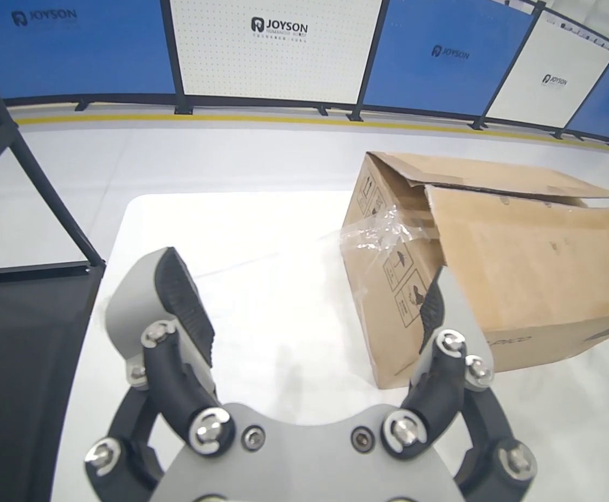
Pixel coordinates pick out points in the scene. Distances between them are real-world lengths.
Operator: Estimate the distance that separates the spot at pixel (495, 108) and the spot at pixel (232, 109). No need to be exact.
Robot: 2.6 metres.
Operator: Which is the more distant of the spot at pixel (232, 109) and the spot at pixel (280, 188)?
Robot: The spot at pixel (232, 109).
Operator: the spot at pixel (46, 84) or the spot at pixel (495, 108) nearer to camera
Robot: The spot at pixel (46, 84).
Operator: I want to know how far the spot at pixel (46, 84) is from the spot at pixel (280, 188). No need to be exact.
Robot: 1.9 metres.
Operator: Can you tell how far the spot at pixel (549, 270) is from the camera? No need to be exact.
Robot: 0.2 metres.
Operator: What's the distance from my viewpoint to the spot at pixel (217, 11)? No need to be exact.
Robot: 1.7 metres.
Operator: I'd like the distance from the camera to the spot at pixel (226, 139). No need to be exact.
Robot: 1.9 metres.
